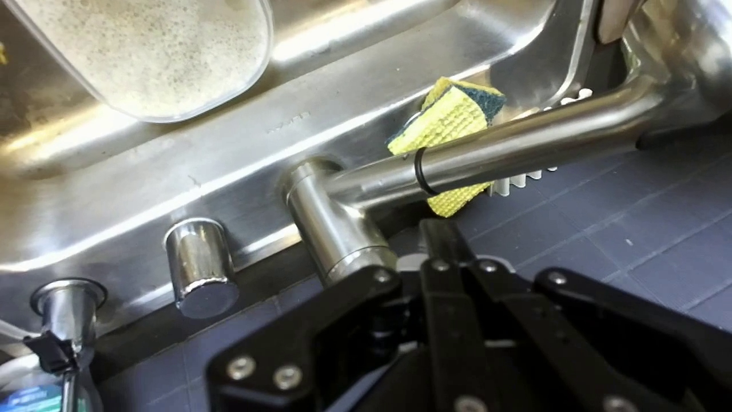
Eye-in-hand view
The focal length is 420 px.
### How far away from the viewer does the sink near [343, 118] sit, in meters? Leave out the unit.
0.335

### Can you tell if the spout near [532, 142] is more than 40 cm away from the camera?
no

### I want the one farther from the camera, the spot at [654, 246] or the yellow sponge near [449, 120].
spot at [654, 246]

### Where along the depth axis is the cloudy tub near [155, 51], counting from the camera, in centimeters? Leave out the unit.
31.5

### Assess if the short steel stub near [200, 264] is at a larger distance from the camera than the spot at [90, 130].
no

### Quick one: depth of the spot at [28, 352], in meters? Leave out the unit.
0.346

